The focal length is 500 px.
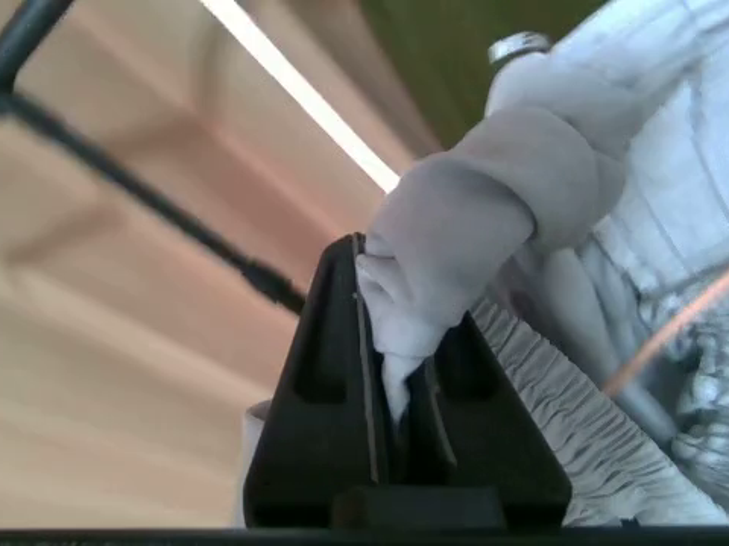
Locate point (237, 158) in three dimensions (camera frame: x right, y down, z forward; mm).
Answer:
(-169, -152, 635)

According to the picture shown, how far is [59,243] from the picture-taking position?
1.780 feet

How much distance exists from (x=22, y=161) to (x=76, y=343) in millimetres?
255

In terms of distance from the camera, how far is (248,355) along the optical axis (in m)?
0.80

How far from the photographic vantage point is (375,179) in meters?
0.68

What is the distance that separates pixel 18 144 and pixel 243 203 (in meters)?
0.27

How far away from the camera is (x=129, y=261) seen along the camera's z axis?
611mm

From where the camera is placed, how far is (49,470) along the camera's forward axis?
0.74 metres

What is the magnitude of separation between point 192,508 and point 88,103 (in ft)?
2.63

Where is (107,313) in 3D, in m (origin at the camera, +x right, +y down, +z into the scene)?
(-0.339, 0.052, 0.620)

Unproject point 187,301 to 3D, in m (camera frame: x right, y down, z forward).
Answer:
(-0.259, 0.040, 0.696)

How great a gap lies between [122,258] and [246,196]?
0.597 ft

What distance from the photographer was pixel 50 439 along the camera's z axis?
2.302ft

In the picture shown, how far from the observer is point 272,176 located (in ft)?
2.24

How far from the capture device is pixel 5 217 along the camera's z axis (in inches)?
19.58

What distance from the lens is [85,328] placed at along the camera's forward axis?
2.015 feet

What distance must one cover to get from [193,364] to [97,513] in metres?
0.37

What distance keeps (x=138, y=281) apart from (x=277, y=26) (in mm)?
366
